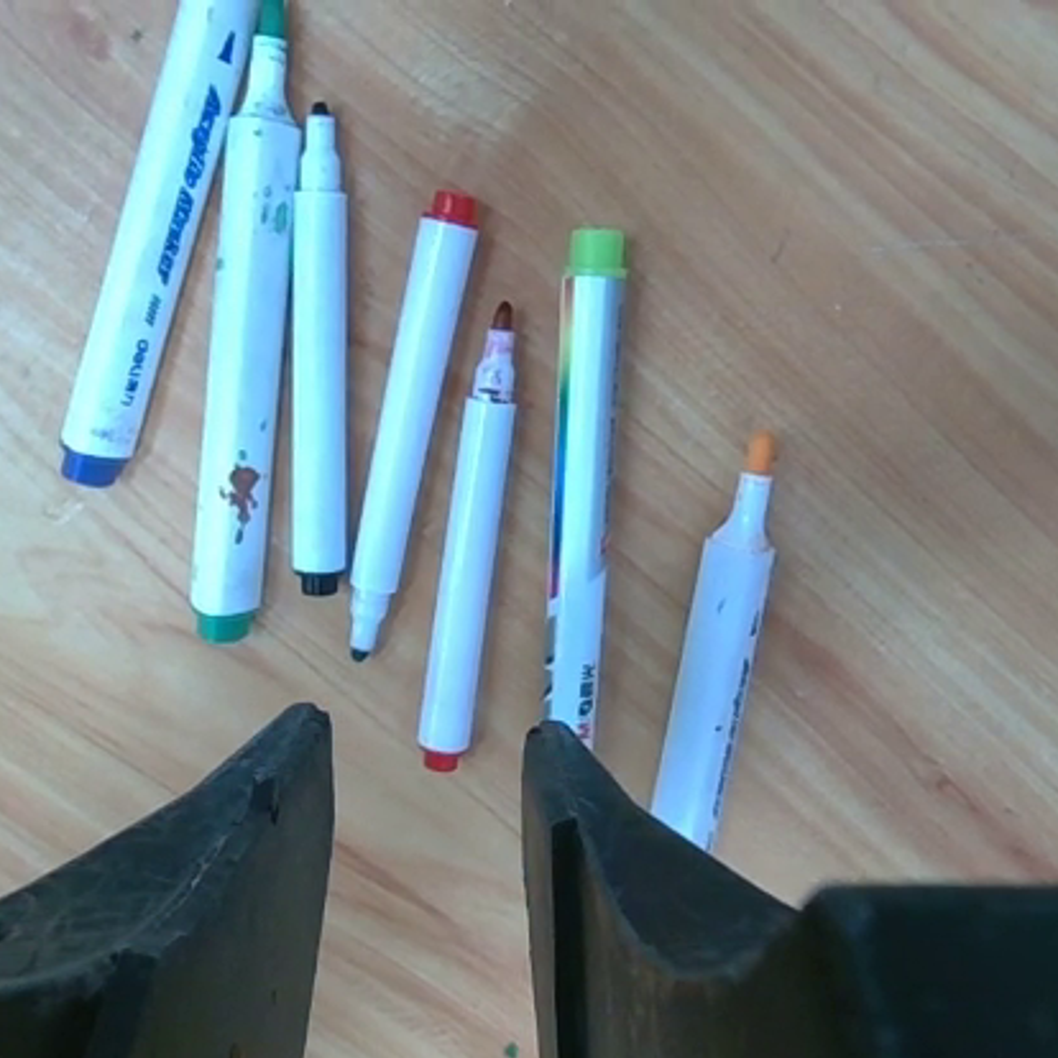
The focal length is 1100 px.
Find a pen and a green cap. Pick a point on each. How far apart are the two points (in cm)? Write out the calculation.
Pen: pixel (489, 410), depth ≈ 19.2 cm
Green cap: pixel (594, 244), depth ≈ 18.3 cm
Offset across the image ≈ 3.1 cm
Depth offset = 19.2 − 18.3 = 0.9 cm
Total distance = √(offset across the image² + depth offset²) = √(3.1² + 0.9²) = 3.2 cm
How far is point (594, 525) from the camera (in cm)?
19.4
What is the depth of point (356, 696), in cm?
21.7
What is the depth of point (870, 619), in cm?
20.5
